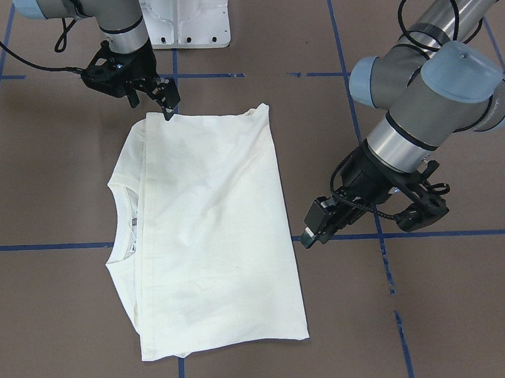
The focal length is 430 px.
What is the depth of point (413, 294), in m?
0.81
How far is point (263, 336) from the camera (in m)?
0.76
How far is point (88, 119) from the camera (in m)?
0.94
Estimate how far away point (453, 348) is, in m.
0.78
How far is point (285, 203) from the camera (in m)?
0.88
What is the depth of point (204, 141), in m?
0.90
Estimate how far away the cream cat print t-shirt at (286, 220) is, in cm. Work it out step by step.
Physical size ~ 47.3 cm
Opposite edges: (265, 103), (308, 336)
Size in the image = sqrt((308 - 265)**2 + (336 - 103)**2) = 237 px
Distance = focal length * physical size / size in the image = 430 * 47.3 / 237 = 85.8 cm
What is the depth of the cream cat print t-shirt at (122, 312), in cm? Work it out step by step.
Physical size ~ 18.2 cm
Opposite edges: (105, 264), (140, 360)
Size in the image = sqrt((140 - 105)**2 + (360 - 264)**2) = 102 px
Distance = focal length * physical size / size in the image = 430 * 18.2 / 102 = 76.7 cm
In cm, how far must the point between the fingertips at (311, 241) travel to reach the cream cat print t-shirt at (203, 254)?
22.3
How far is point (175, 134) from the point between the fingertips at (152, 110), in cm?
7.1
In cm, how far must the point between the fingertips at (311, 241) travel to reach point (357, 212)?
9.1
